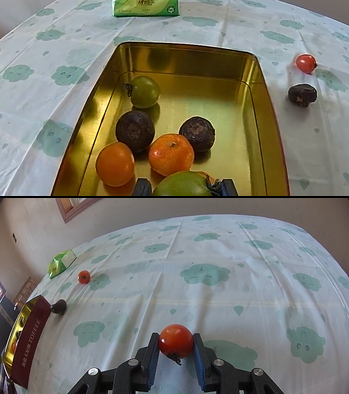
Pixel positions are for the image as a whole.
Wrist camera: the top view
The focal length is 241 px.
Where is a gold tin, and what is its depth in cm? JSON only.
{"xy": [269, 109], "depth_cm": 22.8}
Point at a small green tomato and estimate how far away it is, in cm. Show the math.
Location: (144, 91)
Endpoints: (137, 76), (150, 107)
Size in the image = √((150 - 137)² + (107 - 76)²) = 34 px
Real size ≈ 3.7 cm
Depth = focal length × real size / size in the image = 241 × 3.7 / 34 = 26.2 cm
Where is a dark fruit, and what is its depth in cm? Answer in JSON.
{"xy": [302, 95], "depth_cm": 28.6}
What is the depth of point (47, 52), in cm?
35.5
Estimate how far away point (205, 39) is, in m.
0.40
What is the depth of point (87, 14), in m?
0.46
